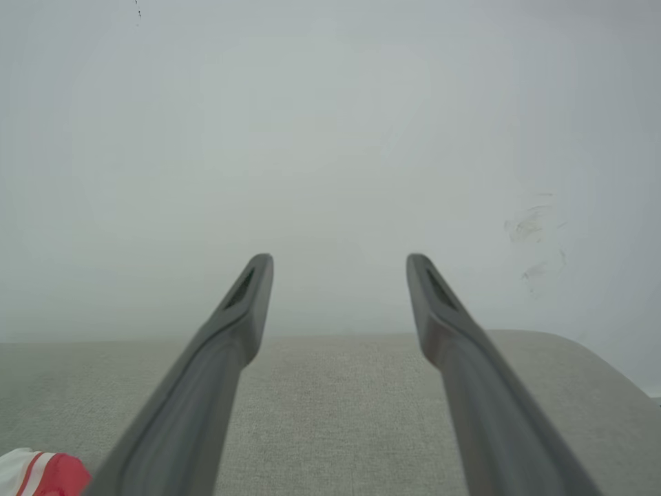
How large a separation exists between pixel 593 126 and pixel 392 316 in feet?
1.582

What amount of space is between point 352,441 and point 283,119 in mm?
484

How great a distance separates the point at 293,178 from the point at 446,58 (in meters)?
0.317

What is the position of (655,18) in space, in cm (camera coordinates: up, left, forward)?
(36.9, -52.3, 49.4)

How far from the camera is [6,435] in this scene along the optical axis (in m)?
0.320

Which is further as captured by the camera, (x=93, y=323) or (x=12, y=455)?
(x=93, y=323)

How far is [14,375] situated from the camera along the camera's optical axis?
0.421 metres

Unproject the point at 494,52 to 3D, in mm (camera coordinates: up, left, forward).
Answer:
(315, -263, 522)

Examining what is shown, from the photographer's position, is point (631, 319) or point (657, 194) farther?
point (631, 319)

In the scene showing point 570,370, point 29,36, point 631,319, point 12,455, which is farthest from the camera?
point 631,319

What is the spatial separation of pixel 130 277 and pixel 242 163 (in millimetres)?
324

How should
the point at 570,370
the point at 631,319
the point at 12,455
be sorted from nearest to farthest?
the point at 12,455, the point at 570,370, the point at 631,319

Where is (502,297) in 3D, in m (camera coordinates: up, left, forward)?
(-0.094, -0.329, 0.635)

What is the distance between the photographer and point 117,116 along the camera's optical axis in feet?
1.890

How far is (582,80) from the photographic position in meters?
0.527

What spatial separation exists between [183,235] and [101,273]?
0.639ft

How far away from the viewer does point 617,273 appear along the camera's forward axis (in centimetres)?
61.5

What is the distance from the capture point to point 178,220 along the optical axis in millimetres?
621

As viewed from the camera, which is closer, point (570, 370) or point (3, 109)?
point (570, 370)

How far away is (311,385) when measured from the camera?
37.4 cm

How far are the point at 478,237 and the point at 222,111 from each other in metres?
0.503

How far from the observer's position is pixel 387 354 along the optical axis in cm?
42.9

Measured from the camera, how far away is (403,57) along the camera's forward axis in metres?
0.531
